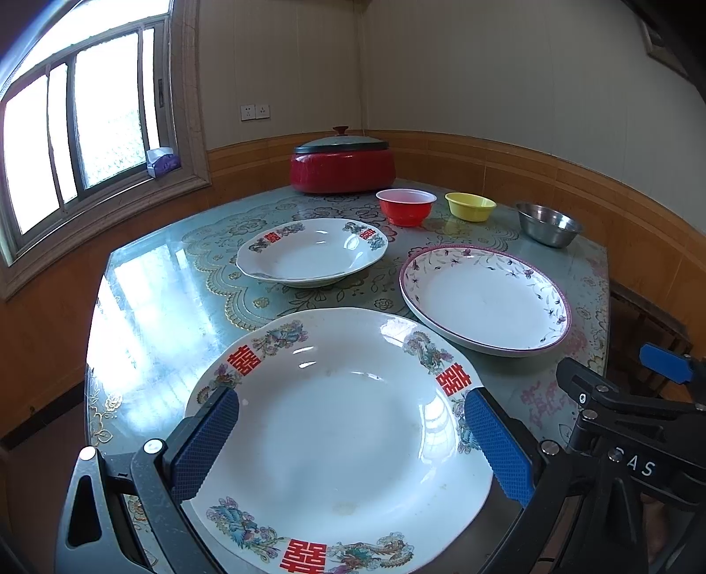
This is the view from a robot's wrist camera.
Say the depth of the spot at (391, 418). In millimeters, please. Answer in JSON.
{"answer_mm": 179}
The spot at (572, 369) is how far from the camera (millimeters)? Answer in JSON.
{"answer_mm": 111}
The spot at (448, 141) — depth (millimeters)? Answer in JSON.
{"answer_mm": 1293}
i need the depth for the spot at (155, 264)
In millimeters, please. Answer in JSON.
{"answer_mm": 437}
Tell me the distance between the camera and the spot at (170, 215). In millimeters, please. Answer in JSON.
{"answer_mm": 1093}
